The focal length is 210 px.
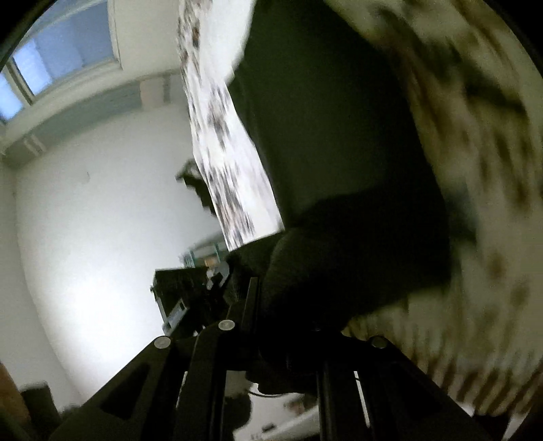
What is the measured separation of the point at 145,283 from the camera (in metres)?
1.561

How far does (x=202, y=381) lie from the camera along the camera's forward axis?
5.0cm

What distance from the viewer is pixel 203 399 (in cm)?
4.2

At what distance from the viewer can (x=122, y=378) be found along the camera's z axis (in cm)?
4.4

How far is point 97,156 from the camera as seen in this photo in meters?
1.367

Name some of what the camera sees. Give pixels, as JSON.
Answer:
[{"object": "window", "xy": [61, 58]}, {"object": "pale wall", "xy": [85, 221]}]

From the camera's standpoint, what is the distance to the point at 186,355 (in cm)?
6.7

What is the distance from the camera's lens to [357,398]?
4.2 cm

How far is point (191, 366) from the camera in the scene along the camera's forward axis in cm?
5.5
